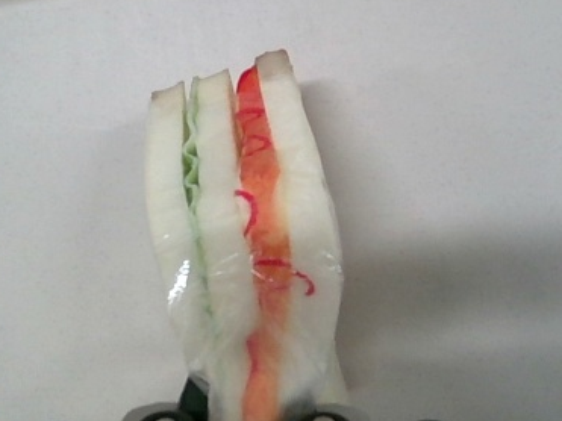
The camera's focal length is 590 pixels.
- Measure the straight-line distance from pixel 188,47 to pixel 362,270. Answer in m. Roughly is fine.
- Just about 0.11 m.
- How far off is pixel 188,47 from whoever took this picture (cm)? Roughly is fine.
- Looks like 23 cm.
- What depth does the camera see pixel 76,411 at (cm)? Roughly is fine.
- 24 cm or so.
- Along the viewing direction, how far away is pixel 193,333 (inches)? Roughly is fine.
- Somewhere near 6 in.
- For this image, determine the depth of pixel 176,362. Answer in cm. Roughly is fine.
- Roughly 24 cm from the viewpoint.
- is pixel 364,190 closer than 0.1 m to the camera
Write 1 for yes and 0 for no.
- 0
